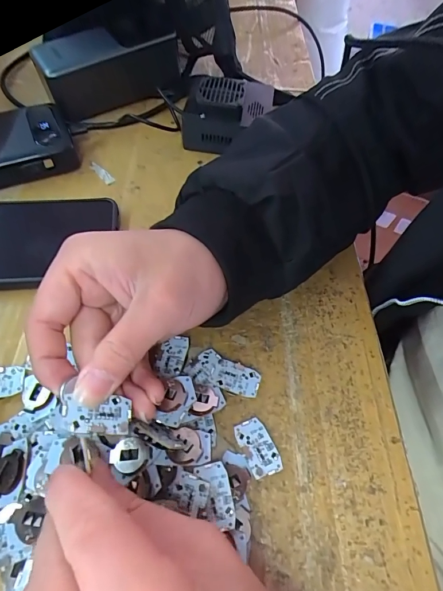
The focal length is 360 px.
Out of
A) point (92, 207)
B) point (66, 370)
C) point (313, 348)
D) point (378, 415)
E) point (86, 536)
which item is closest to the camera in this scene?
point (86, 536)

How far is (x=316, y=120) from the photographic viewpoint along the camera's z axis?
0.827 feet

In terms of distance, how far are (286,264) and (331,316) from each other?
0.06 metres

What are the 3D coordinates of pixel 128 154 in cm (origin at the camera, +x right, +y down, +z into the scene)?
(-8.3, -12.7, 32.4)

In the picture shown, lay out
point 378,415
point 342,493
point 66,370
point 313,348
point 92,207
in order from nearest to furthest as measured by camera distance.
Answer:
1. point 66,370
2. point 342,493
3. point 378,415
4. point 313,348
5. point 92,207

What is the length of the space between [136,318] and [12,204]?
0.18 meters

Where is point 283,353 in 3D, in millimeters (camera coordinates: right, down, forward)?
(40, 37, 232)

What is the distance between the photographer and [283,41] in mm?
464

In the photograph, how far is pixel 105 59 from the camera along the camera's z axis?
32.7 centimetres

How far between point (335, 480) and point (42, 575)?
146 millimetres

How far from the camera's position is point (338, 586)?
17.0 centimetres

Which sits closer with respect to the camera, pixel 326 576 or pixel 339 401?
pixel 326 576

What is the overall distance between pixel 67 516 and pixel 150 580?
0.124ft

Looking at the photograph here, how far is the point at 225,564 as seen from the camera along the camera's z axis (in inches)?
4.90

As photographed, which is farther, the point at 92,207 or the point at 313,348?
the point at 92,207

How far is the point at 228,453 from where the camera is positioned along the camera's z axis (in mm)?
197

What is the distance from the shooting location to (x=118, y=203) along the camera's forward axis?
0.964 feet

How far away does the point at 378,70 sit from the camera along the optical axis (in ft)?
0.82

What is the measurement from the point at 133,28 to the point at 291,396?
15.45 inches

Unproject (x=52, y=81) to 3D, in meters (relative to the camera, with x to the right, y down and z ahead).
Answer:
(-0.145, -0.184, 0.310)

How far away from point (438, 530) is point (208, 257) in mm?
295

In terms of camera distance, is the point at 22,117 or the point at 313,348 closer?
the point at 313,348

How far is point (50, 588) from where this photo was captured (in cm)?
10.1
